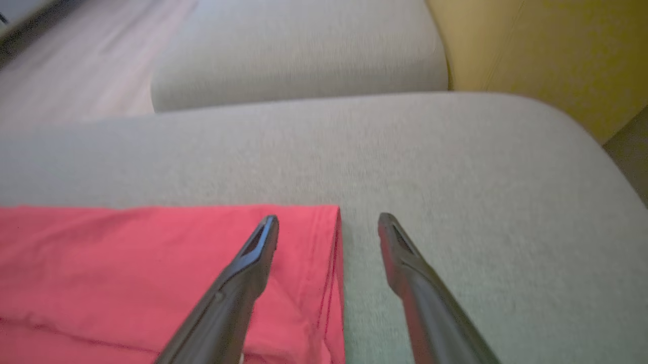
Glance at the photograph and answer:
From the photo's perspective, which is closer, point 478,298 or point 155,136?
point 478,298

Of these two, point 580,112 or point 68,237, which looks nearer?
point 68,237

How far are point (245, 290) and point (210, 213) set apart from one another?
14.5 centimetres

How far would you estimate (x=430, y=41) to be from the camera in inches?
16.21

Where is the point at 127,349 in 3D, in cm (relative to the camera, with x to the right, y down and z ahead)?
(-12.6, 9.4, 15.4)

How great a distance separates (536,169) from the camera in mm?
223

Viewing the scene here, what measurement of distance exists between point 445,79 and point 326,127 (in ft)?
0.916

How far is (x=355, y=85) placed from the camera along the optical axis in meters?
0.403

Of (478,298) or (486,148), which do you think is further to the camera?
(486,148)

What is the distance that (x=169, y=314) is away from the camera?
0.522 feet

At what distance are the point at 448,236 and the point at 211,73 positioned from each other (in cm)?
44.6

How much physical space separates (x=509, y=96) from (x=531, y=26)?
0.093 m

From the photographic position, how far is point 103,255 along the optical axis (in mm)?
184

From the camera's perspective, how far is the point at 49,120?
1031 mm

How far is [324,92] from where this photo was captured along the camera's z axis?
0.411 meters

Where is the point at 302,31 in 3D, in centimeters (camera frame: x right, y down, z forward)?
(-3.8, -29.5, 42.5)

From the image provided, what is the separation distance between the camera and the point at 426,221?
0.198 meters

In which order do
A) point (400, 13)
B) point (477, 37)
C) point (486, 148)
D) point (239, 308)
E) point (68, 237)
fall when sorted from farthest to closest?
1. point (400, 13)
2. point (477, 37)
3. point (486, 148)
4. point (68, 237)
5. point (239, 308)

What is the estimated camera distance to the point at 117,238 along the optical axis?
19.2 cm

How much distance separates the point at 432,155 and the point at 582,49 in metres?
0.286

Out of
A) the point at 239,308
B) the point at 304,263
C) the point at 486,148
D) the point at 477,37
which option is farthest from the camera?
the point at 477,37

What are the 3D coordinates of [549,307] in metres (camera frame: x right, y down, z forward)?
(0.150, 0.070, 0.161)

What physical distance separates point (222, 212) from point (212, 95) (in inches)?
12.61
